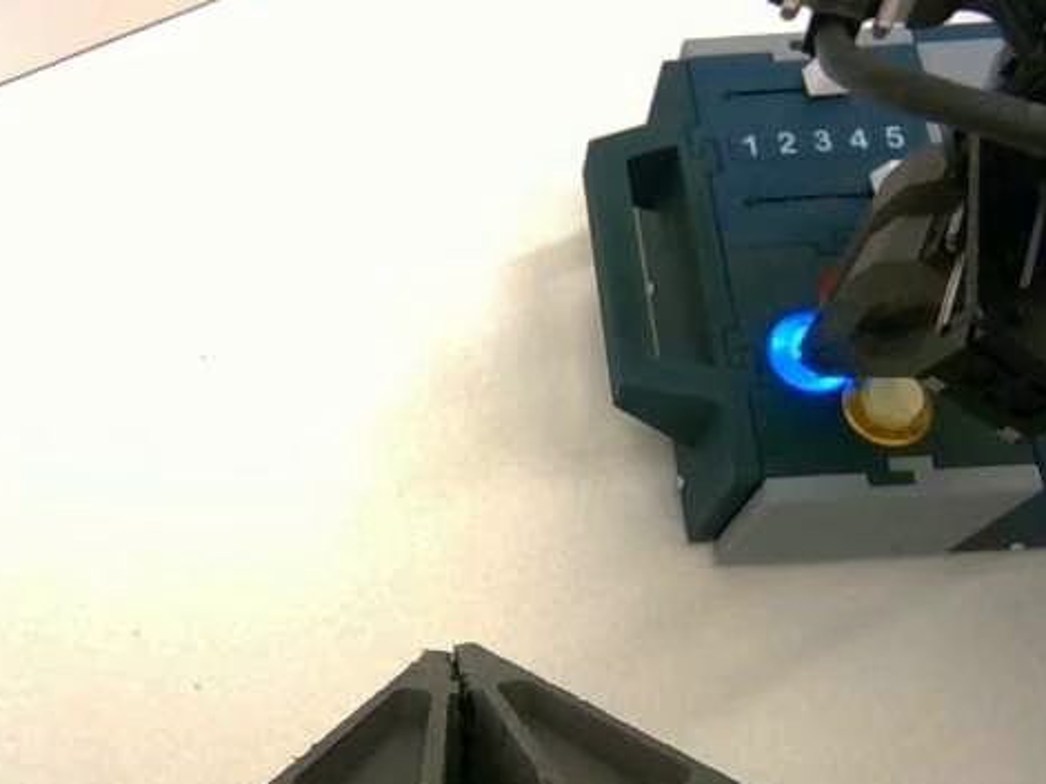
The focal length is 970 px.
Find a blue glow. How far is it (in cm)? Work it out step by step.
Pixel: (796, 372)
Edge pixels: (783, 319), (819, 393)
Size in the image = sqrt((819 - 783)**2 + (393 - 319)**2) = 82 px
Real size ~ 3.1 cm
Depth = focal length * real size / size in the image = 970 * 3.1 / 82 = 36.7 cm
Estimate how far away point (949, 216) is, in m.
0.283
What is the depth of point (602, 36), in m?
0.536
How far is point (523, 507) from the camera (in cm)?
44.5
